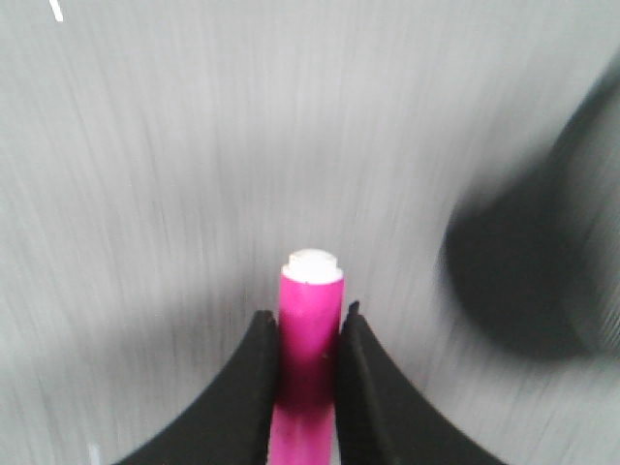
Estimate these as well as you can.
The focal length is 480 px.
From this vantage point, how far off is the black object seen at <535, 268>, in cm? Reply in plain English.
Its depth is about 15.7 centimetres.
